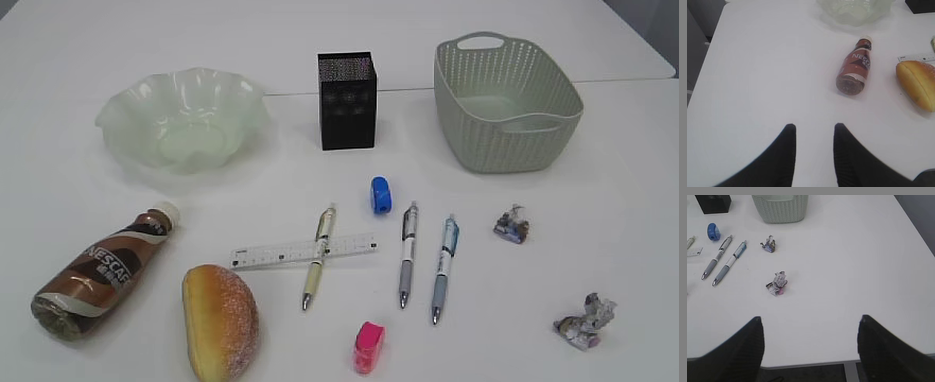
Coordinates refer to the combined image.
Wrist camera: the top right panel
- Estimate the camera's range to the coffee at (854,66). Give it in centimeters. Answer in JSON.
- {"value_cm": 38.2}
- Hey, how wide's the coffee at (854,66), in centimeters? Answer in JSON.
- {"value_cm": 5.4}
